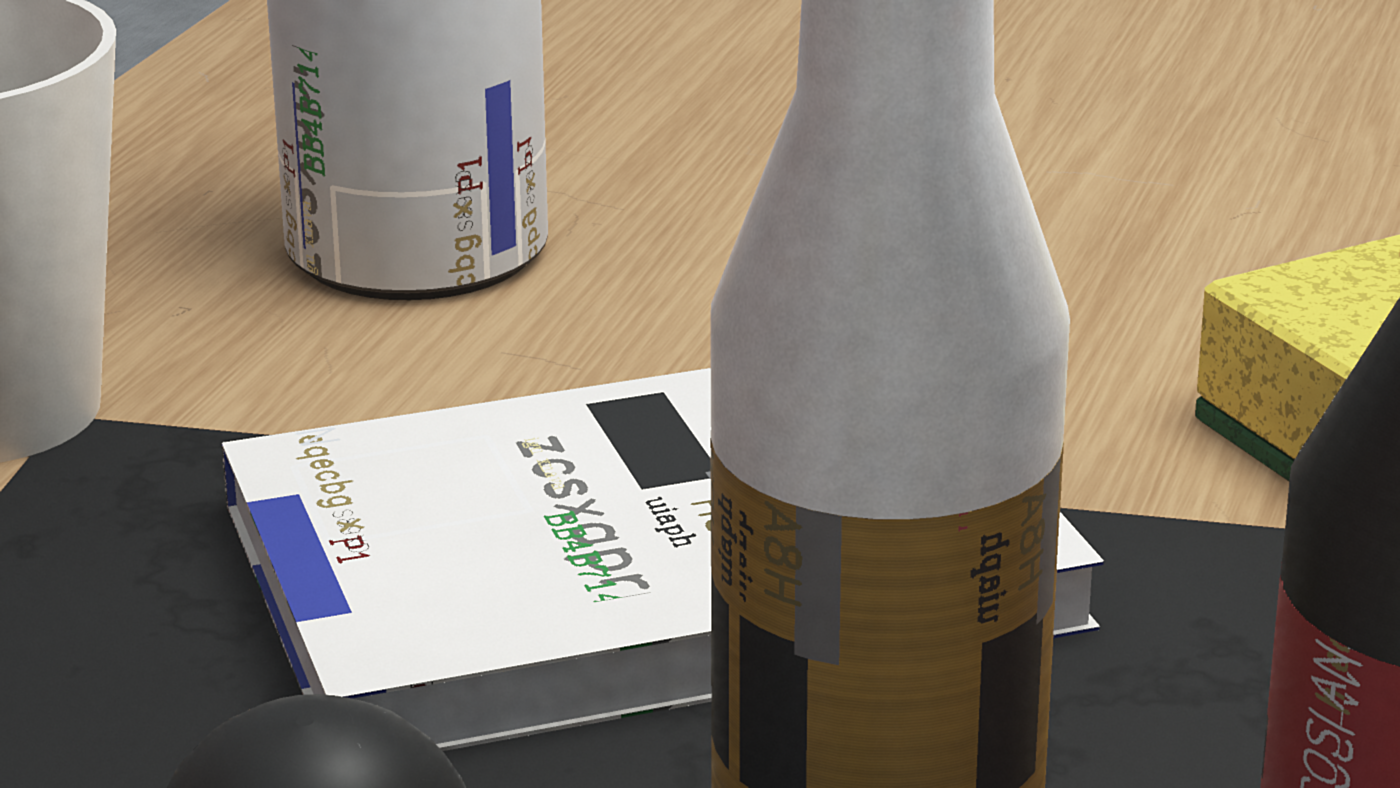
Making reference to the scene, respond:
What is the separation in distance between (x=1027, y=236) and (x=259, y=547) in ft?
0.887

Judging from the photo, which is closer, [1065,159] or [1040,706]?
[1040,706]

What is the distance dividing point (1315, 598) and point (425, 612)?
0.772 feet

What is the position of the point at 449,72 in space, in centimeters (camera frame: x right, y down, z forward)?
(-6.6, -8.5, 81.5)

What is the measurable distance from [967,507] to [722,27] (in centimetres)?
55.3

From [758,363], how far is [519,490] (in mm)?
220

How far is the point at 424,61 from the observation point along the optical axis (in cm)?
81.1

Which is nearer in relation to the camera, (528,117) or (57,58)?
(57,58)

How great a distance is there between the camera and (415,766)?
548 millimetres

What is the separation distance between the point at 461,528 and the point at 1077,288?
22.8 centimetres

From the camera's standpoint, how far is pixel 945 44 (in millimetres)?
481

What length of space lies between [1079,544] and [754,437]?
199mm

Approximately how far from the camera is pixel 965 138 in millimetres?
489

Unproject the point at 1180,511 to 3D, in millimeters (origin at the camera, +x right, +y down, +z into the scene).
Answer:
(115, 28, 739)

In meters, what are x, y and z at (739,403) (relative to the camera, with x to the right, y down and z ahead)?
(0.006, 0.002, 0.507)

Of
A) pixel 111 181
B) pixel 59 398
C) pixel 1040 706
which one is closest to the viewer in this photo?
pixel 1040 706

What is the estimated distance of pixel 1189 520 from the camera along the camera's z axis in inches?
28.90

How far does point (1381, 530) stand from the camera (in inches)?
18.67

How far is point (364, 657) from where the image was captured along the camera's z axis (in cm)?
64.8

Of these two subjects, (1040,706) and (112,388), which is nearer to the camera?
(1040,706)

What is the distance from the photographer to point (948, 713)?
52.0 cm

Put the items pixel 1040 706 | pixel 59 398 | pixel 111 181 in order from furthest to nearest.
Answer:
1. pixel 111 181
2. pixel 59 398
3. pixel 1040 706

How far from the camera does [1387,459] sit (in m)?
0.474
